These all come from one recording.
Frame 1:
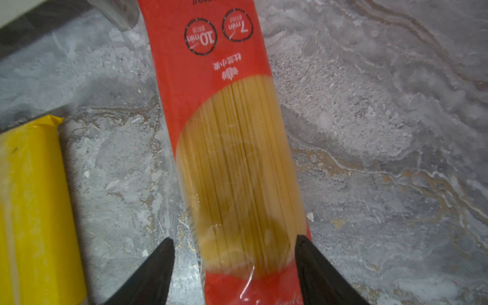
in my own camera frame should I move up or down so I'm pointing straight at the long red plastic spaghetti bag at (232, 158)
up
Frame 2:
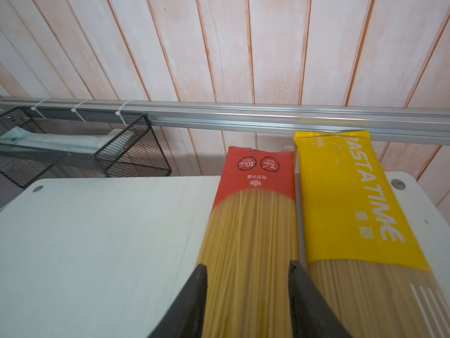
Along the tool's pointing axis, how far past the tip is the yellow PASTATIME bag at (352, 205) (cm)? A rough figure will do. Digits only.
6
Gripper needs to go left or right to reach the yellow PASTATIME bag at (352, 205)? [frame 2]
right
